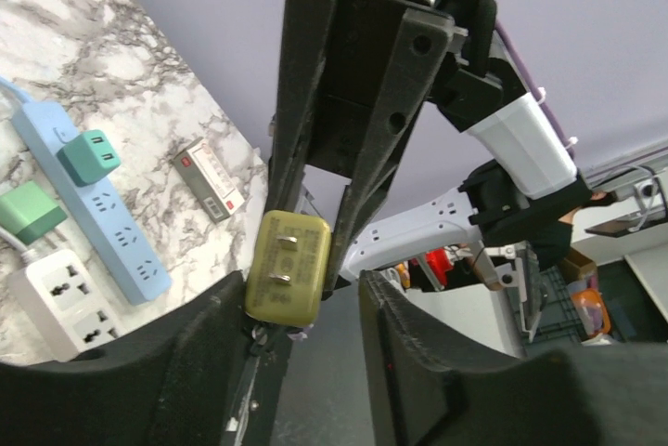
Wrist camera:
- If I push the teal plug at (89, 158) from its right side, will it move away from the centre or toward the centre of the photo?
(a) away from the centre
(b) toward the centre
- (a)
- Assuming x increases rightward, does the teal plug have a smaller x-coordinate than the image's centre pixel?
(a) yes
(b) no
- (a)
